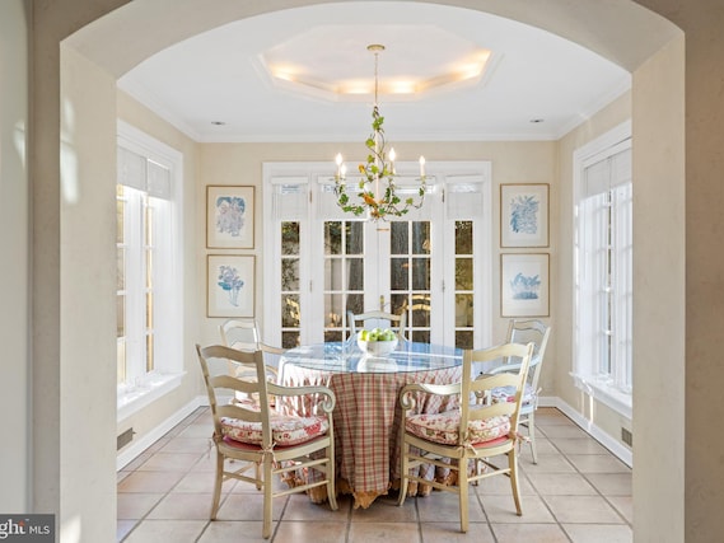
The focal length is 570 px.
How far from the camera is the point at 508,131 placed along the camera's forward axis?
17.5ft

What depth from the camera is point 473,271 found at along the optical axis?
5502 millimetres

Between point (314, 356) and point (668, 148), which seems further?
point (314, 356)

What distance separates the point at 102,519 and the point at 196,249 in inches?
151

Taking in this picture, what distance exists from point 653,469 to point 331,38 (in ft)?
9.89

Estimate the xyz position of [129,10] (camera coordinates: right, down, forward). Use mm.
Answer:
(-691, -775, 1716)

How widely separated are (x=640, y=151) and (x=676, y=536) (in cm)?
117

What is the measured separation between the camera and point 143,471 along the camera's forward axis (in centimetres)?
382

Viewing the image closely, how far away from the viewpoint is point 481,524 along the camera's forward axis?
9.79ft

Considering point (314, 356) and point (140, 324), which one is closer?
point (314, 356)

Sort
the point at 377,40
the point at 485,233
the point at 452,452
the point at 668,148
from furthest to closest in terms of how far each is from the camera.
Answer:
the point at 485,233 > the point at 377,40 > the point at 452,452 > the point at 668,148

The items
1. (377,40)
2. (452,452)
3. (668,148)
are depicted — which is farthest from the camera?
(377,40)

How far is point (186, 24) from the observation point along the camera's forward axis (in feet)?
6.26

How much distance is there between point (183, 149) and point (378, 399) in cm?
318

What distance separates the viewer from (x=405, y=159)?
5485mm

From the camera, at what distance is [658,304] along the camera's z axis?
67.7 inches

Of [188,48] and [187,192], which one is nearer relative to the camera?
[188,48]

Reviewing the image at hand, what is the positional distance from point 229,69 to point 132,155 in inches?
40.5

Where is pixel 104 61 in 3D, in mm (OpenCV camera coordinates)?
(-836, -684, 1884)

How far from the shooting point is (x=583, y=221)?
190 inches

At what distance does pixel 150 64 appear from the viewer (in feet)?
12.0

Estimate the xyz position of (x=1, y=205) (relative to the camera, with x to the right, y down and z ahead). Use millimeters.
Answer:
(-969, -178, 1563)

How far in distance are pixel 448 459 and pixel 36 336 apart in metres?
2.40
